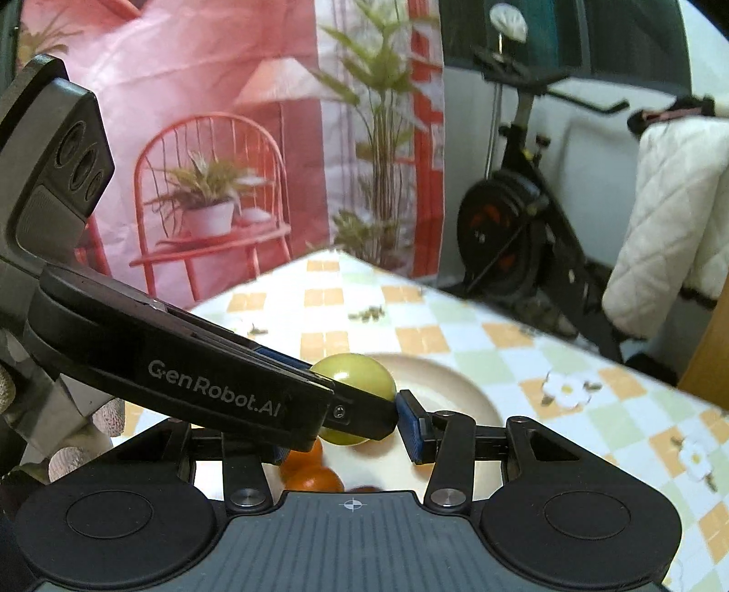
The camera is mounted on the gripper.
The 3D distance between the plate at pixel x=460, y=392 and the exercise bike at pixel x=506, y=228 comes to 98.5 cm.
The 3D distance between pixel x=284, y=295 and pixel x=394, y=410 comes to 38.3 cm.
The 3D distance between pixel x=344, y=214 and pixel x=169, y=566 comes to 98.3 cm.
